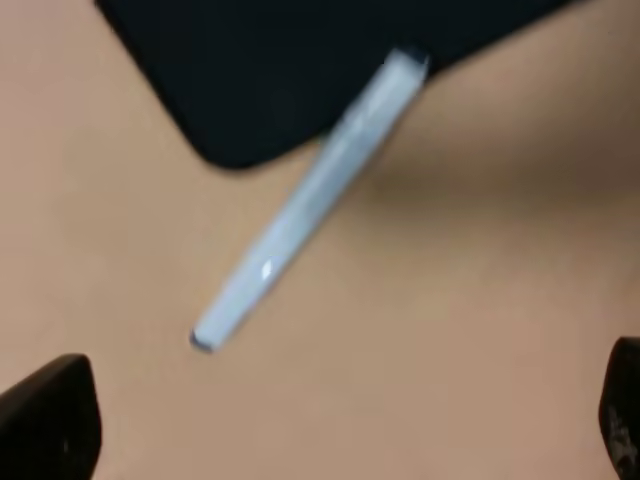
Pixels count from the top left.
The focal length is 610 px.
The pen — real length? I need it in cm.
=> 16.1
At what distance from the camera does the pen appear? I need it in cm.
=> 25.4
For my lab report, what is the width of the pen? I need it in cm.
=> 1.7
